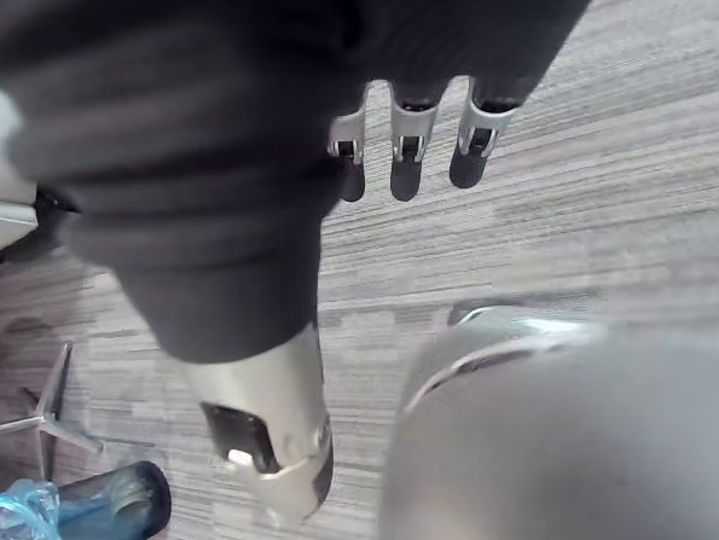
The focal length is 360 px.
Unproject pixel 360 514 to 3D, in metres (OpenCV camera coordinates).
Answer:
(0.003, 0.413, 0.601)

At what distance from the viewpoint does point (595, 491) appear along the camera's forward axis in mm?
143

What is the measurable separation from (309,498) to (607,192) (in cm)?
54.6

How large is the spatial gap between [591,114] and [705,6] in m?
0.176

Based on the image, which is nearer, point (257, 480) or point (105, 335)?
point (257, 480)

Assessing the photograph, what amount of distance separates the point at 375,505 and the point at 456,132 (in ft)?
2.035

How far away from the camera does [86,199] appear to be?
0.163 ft

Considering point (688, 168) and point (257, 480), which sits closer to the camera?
point (257, 480)

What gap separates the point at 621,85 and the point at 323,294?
527 millimetres

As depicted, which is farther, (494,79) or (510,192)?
(510,192)

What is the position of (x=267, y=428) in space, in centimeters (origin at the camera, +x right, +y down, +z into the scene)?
(-1.9, 3.3, 7.5)

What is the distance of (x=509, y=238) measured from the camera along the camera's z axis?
1.763 ft

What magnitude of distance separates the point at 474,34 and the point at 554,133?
0.550 meters

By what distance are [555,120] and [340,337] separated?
1.524ft

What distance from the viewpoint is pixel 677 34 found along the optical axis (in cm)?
47.2

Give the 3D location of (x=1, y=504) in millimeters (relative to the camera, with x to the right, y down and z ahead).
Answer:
(-626, 410, 584)

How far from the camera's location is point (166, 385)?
32.93 inches

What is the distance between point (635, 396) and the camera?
0.551ft

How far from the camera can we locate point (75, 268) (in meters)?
1.047

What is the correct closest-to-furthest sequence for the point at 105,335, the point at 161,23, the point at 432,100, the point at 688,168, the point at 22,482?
the point at 161,23 → the point at 432,100 → the point at 688,168 → the point at 22,482 → the point at 105,335

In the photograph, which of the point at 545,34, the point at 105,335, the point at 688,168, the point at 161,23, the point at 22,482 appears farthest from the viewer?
the point at 105,335

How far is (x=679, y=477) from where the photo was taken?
12.4 centimetres

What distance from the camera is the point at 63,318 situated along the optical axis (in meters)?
1.059
